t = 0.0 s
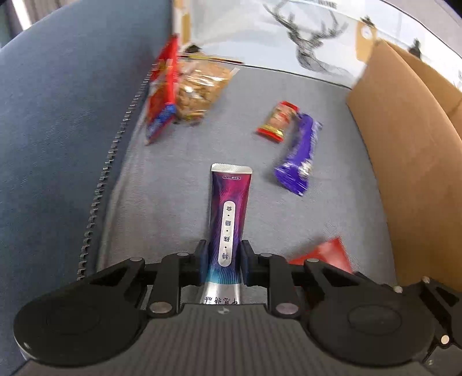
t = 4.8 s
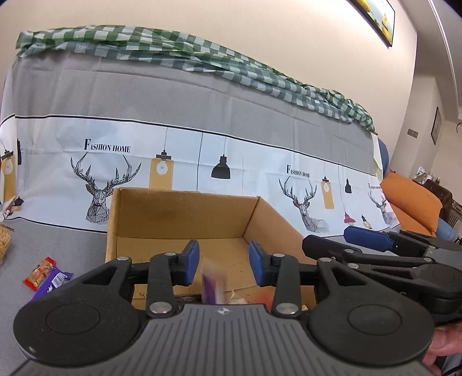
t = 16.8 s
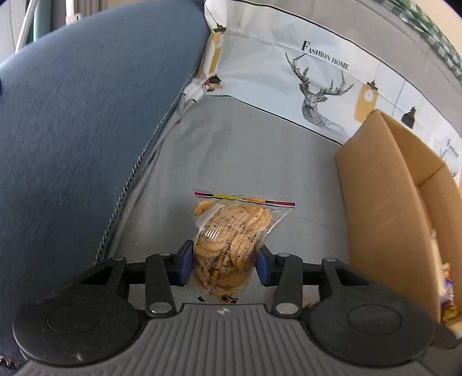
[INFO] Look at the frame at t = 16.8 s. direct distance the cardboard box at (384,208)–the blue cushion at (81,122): 12.7in
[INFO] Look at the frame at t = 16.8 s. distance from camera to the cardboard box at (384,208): 8.6in
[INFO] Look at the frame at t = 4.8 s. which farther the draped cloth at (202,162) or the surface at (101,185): the draped cloth at (202,162)
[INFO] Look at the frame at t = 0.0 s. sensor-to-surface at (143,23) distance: 7.5in
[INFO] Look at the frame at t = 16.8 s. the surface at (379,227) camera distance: 8.6in
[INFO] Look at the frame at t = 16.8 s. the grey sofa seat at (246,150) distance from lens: 12.5in
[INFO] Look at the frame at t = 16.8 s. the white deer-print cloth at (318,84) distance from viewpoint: 17.1in
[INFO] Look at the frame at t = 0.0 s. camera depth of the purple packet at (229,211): 6.0in
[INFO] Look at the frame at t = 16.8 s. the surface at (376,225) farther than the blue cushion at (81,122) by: 4.7in
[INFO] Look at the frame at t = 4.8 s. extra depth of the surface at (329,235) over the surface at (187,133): 4.1in
